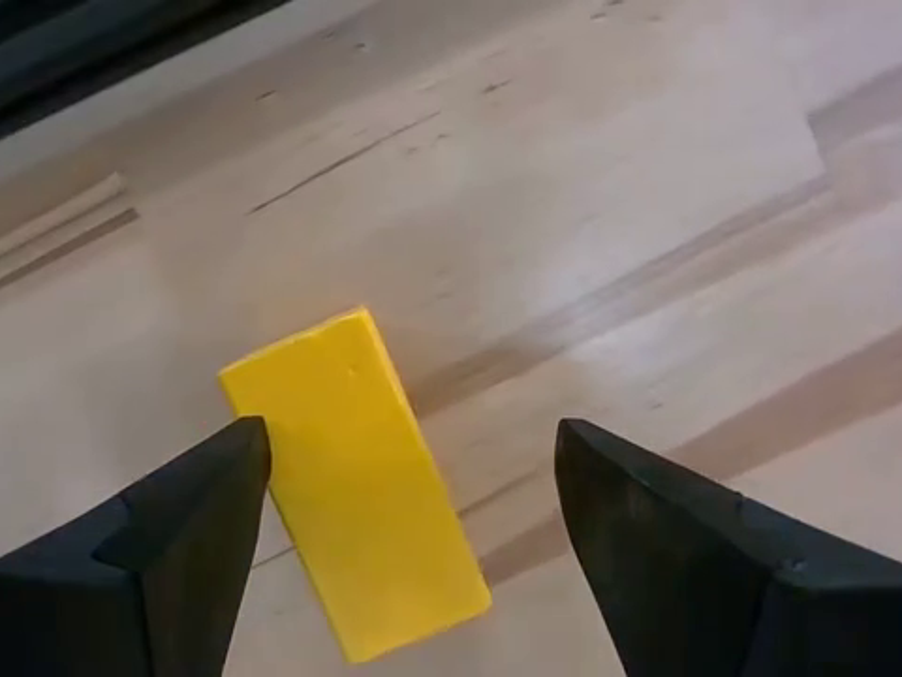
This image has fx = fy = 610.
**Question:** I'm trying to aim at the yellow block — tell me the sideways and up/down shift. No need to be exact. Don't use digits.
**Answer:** eight millimetres left and eight millimetres down

